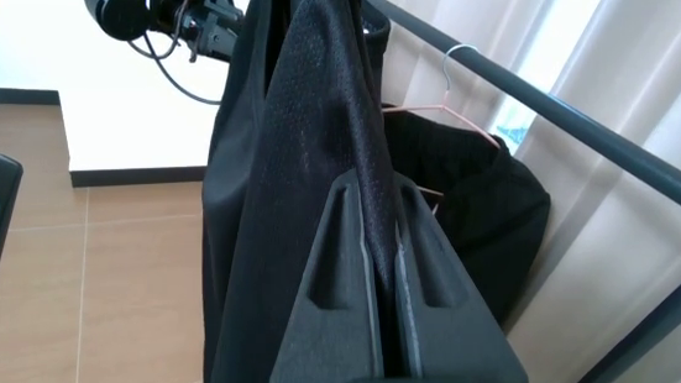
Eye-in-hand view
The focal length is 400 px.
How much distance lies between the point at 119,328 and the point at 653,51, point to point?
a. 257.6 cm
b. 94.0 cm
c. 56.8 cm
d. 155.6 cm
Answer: d
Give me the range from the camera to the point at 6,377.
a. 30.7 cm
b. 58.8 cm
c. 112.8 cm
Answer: c
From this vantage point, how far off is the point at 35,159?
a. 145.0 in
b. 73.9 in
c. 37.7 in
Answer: b
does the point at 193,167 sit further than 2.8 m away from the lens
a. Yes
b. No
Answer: b
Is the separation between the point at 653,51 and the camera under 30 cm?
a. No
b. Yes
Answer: a
